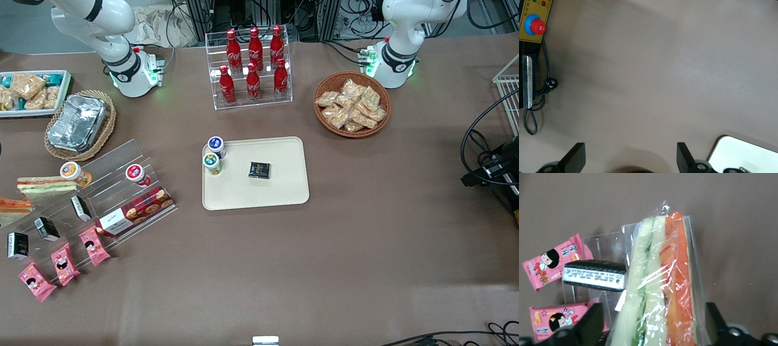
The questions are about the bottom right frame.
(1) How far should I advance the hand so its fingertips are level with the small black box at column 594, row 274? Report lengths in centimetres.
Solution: 6 centimetres
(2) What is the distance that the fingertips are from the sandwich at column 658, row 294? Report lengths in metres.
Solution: 0.03 metres
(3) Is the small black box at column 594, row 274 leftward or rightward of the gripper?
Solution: Left
